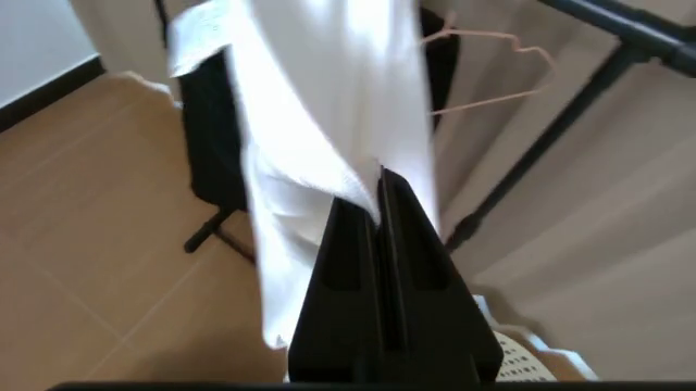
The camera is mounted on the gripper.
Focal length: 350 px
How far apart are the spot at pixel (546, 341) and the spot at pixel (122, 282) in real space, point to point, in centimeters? Best guess: 154.0cm.
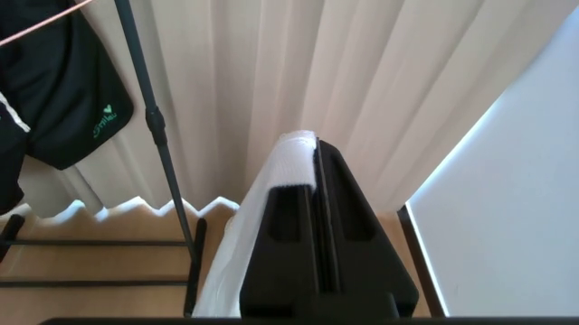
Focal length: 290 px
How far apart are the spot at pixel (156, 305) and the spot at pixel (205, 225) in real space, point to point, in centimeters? Best guess: 36.6cm.
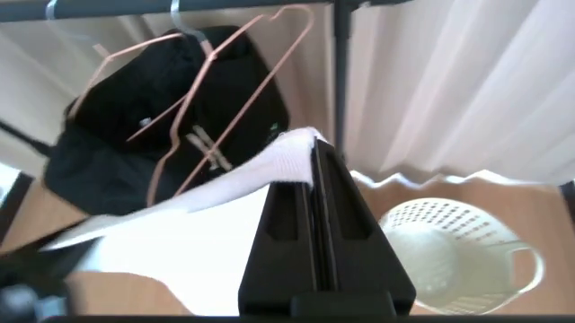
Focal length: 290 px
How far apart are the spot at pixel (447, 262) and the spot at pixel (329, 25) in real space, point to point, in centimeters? Best guess: 109.8cm.
